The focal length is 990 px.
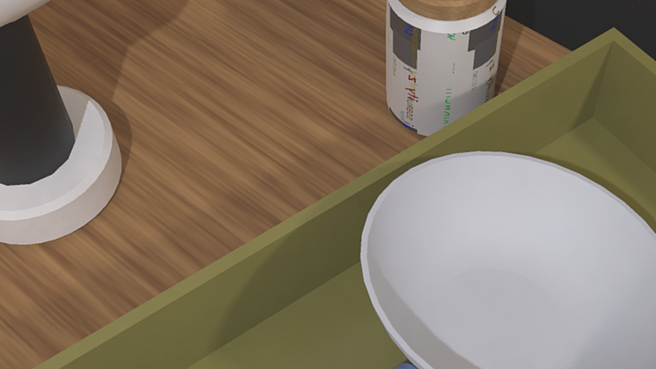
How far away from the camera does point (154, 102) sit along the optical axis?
2.226 ft

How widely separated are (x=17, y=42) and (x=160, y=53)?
0.611 ft

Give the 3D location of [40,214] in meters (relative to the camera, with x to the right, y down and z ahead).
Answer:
(-0.171, 0.018, 0.590)

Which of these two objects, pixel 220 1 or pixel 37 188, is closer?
pixel 37 188

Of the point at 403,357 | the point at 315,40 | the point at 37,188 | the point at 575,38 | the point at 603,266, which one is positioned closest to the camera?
the point at 603,266

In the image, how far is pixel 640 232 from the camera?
0.508 meters

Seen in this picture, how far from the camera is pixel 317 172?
63.7 centimetres

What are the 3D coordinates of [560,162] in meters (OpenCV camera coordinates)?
(0.148, -0.014, 0.629)

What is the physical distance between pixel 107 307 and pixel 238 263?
0.381 ft

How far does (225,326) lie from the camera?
0.551m

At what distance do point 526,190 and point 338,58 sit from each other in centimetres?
20.9

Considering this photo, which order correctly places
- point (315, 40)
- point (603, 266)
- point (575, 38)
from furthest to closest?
point (575, 38) → point (315, 40) → point (603, 266)

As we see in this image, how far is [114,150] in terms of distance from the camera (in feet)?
2.051

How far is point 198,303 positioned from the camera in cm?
51.7

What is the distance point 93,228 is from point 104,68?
136 mm

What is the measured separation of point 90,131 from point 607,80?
0.324 meters

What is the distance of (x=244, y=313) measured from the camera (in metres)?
0.554

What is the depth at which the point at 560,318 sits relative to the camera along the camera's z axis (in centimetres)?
51.2

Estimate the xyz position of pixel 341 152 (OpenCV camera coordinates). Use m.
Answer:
(0.009, -0.021, 0.646)

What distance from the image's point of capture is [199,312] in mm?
524

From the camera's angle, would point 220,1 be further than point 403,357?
Yes

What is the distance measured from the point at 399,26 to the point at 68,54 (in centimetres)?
26.2

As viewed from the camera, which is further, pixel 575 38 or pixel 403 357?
pixel 575 38
